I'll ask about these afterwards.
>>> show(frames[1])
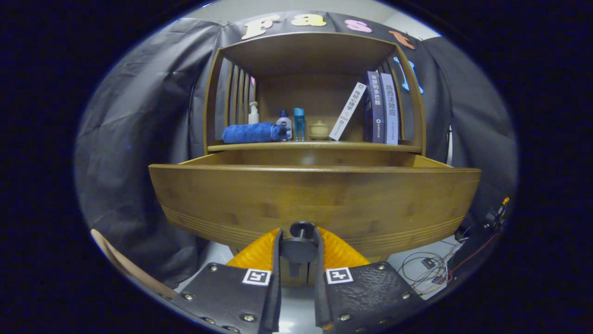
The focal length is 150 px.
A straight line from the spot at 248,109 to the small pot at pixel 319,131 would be 12.3 inches long.
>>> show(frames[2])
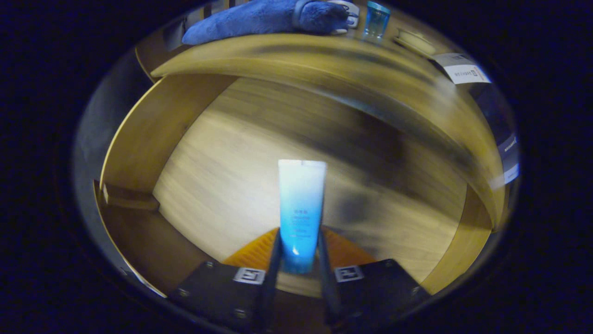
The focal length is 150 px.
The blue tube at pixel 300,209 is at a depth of 4.5 inches.
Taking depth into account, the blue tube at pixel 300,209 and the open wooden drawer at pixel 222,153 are 4.8 inches apart.
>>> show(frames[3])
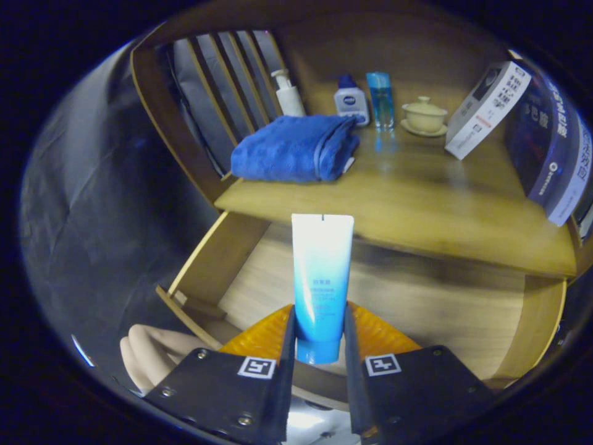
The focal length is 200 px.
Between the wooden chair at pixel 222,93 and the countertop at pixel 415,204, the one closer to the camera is the countertop.
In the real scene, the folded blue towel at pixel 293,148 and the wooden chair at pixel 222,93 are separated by 19.0 inches, point to point.
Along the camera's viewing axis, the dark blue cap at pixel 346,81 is 10.8 inches out.
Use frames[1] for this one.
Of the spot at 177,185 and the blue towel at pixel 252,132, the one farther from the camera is the blue towel at pixel 252,132.
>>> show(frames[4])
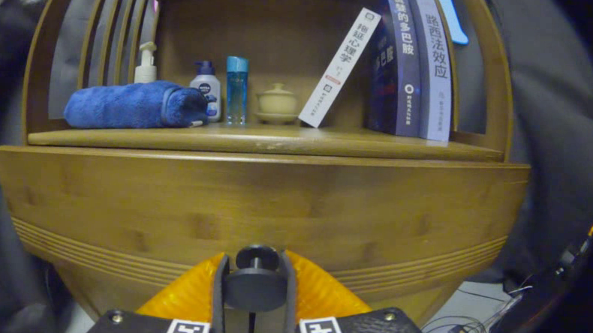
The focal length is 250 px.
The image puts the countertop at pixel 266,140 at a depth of 7.3 inches.
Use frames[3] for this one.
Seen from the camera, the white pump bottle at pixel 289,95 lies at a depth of 12.8 inches.
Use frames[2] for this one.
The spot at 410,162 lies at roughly 5.8 inches from the camera.
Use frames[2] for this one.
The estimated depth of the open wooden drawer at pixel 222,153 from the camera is 6.4 inches.
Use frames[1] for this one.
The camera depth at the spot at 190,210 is 6.6 inches.
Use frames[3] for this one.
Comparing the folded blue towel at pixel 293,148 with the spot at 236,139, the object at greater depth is the spot at 236,139.
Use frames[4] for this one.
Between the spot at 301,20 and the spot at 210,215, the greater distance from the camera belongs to the spot at 301,20.
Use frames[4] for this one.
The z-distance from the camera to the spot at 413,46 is 10.9 inches.
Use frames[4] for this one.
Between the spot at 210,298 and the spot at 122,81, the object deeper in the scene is the spot at 122,81.
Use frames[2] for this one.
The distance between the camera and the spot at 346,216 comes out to 5.7 inches.
